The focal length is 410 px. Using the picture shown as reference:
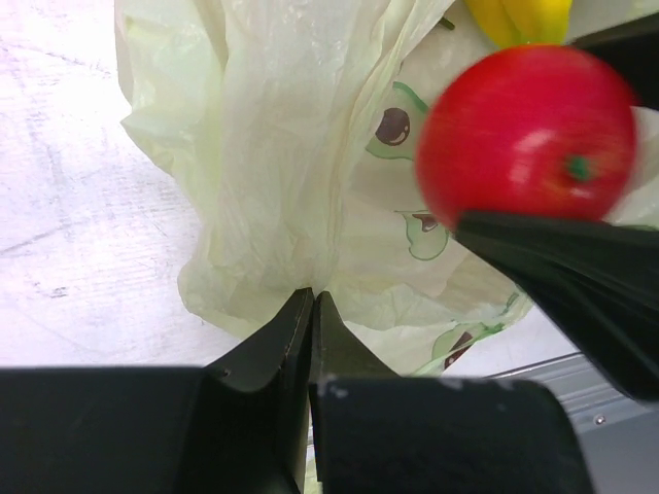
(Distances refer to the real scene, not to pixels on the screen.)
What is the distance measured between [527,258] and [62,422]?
0.422ft

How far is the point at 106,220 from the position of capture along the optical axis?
229mm

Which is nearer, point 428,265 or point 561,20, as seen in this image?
point 561,20

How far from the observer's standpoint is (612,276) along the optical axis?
0.100 m

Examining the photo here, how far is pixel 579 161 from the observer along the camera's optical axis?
0.127m

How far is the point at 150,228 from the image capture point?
0.772ft

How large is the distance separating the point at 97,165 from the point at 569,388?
40.9 cm

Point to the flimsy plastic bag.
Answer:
[269,154]

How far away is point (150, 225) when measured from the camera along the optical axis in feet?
0.771

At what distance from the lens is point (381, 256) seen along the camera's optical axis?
257 mm

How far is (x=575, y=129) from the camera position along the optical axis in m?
0.126

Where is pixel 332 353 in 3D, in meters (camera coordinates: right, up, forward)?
(0.001, -0.022, 0.086)

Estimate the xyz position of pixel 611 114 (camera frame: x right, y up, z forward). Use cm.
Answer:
(9.1, 4.4, 12.8)

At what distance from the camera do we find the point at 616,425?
39.1 cm

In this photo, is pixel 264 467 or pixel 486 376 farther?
pixel 486 376

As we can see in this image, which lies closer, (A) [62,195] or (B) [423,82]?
(A) [62,195]

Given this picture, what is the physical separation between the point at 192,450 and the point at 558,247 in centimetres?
11.1

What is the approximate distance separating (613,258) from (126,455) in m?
0.112
